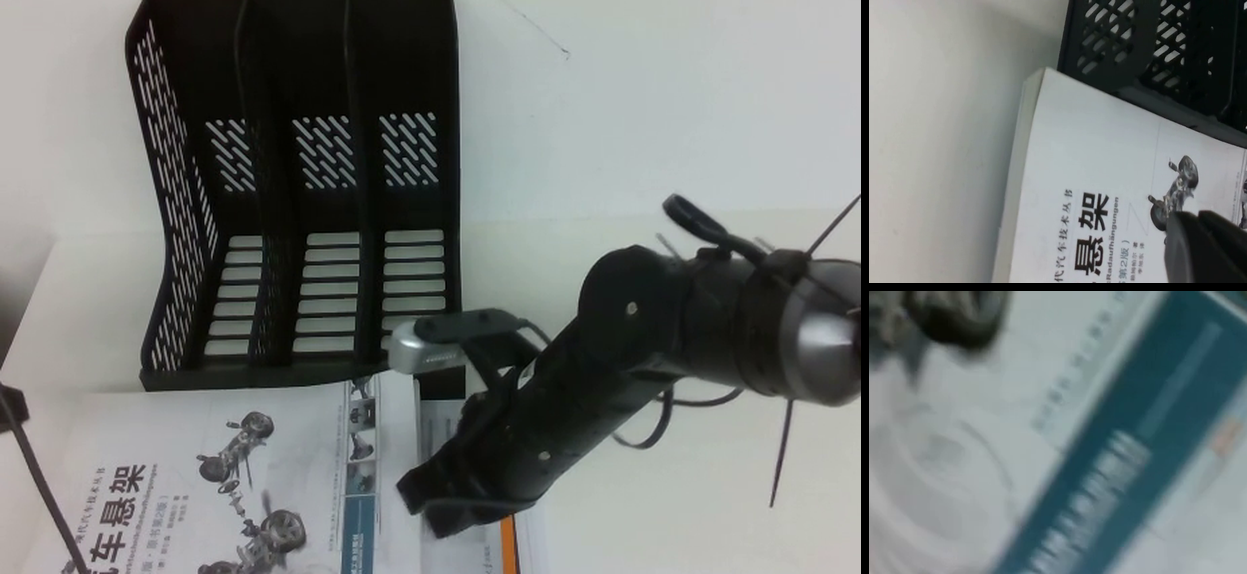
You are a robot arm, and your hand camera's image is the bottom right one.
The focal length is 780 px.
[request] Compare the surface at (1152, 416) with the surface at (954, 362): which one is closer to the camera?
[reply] surface at (1152, 416)
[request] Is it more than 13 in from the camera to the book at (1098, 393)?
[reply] nope
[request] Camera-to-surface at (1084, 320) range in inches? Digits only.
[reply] 6.3
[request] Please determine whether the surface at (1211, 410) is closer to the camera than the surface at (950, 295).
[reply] yep
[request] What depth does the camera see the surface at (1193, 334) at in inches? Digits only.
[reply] 5.8
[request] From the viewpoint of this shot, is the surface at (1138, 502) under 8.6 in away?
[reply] yep
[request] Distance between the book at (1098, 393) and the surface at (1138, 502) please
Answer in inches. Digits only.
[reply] 0.9
